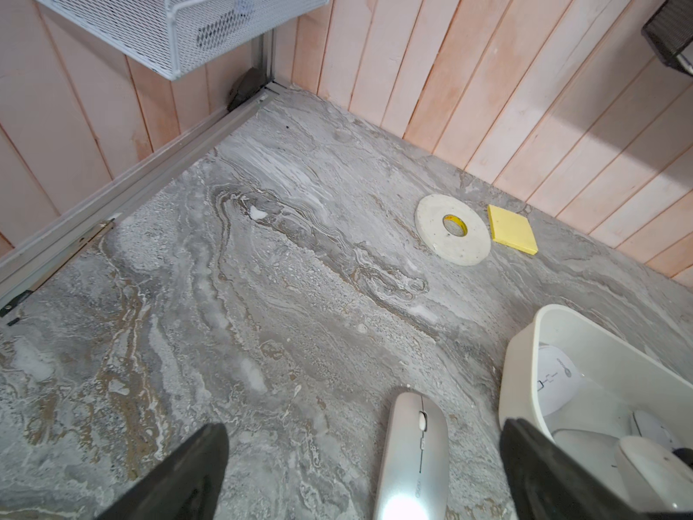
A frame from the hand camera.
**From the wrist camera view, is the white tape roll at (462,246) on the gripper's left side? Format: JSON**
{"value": false}

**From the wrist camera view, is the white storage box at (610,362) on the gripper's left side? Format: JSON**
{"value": false}

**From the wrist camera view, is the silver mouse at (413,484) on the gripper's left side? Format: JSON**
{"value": false}

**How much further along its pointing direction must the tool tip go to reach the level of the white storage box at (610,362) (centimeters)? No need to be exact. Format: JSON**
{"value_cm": 19}

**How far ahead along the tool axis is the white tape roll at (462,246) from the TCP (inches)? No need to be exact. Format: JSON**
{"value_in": 12}

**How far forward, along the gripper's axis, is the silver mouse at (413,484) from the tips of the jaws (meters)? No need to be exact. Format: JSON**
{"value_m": 0.06}

